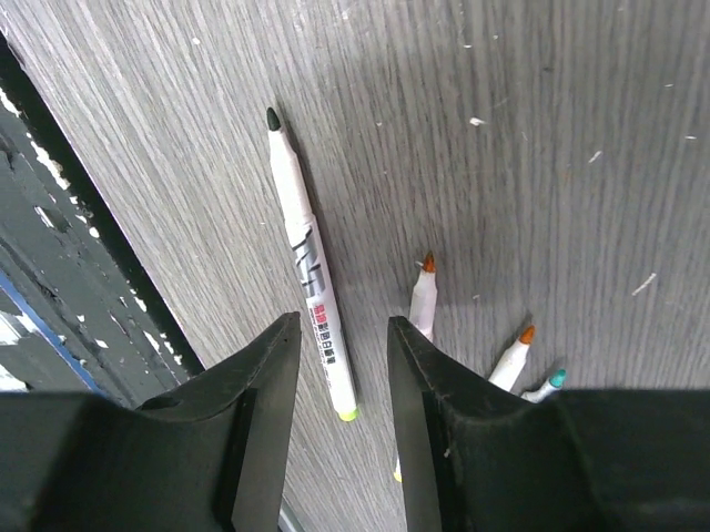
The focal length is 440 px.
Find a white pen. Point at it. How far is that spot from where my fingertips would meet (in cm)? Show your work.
Where the fingertips would meet: at (342, 323), depth ≈ 14.9 cm
White pen: at (302, 226), depth ≈ 13.7 cm
Ahead = object depth − fingertip depth = 13.7 − 14.9 = -1.2 cm
Right of the fingertips ≈ -1.2 cm
Down from the fingertips ≈ -3.2 cm
Total distance = √(ahead² + right² + down²) = √((-1.2)² + (-1.2)² + (-3.2)²) = 3.6 cm
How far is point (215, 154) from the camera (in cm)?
13.5
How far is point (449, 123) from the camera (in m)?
0.117
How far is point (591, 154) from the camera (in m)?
0.116
